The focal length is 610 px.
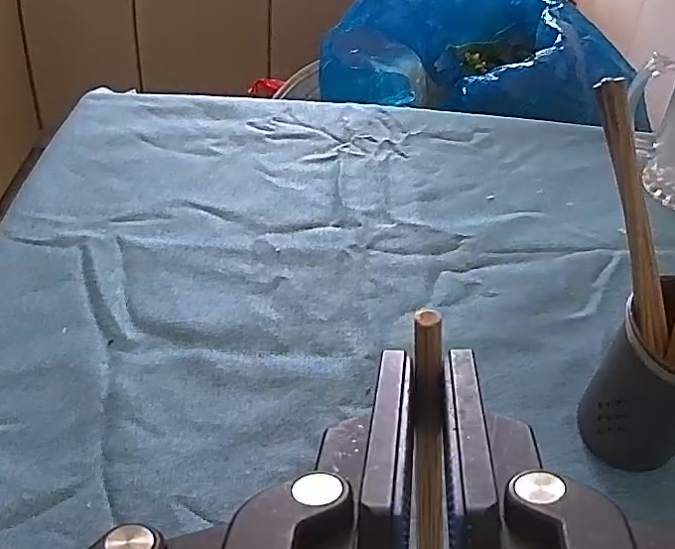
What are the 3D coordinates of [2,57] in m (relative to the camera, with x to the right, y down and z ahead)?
(-0.921, -0.543, 1.385)

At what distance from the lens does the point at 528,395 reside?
37.9 cm

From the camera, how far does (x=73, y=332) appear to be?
39.2 centimetres

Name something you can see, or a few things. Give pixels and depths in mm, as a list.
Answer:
- dark holder (668, 391): 279 mm

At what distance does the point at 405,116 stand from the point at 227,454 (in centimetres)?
40.4

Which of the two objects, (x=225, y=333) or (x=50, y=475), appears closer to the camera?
(x=50, y=475)

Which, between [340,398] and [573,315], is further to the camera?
[573,315]

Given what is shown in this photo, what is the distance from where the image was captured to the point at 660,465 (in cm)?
33.3

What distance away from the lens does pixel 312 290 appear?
1.432ft

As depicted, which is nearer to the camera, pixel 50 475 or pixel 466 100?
pixel 50 475

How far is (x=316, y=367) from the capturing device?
0.39 meters

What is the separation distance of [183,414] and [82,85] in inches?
60.26

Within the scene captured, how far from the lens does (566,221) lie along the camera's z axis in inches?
19.99

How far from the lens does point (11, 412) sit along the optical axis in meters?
0.34

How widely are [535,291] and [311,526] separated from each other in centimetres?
40.4

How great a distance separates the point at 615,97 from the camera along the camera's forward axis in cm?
25.8

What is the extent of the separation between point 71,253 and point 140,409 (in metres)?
0.16

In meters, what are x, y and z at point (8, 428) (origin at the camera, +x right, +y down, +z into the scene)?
(-0.207, 0.099, 0.334)
